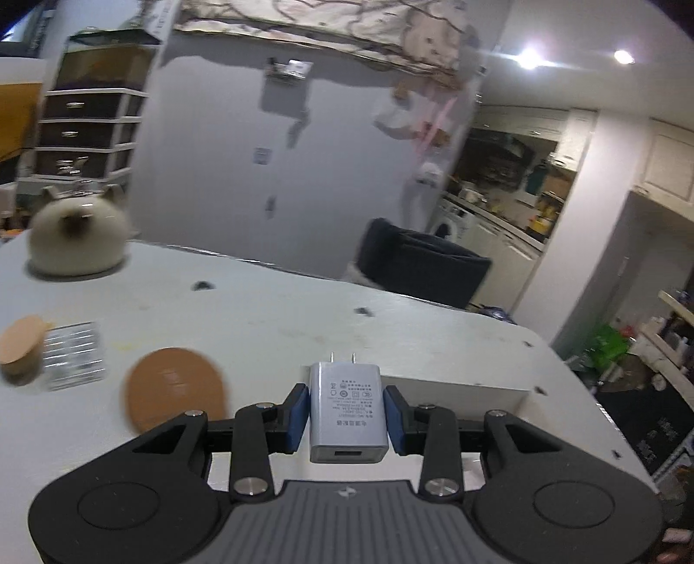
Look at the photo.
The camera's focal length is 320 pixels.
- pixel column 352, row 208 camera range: 44.1 in
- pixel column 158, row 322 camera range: 13.2 in
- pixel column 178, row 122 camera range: 32.8 in
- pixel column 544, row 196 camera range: 74.0 in
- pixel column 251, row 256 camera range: 45.0 in
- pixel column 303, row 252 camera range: 46.1 in
